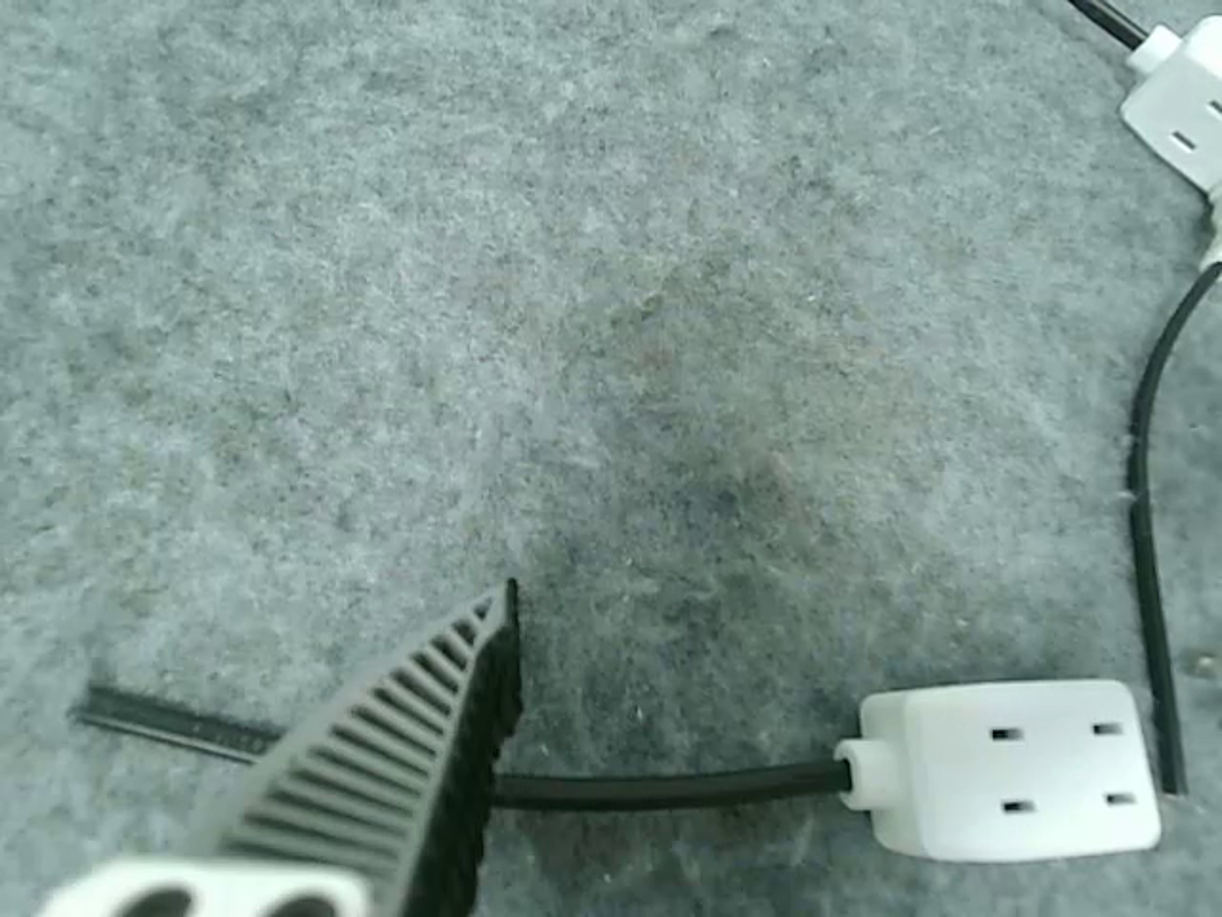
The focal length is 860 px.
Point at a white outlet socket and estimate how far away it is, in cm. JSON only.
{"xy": [1003, 768], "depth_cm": 14.9}
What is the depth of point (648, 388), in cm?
17.7
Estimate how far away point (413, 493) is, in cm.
15.9
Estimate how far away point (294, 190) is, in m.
0.172
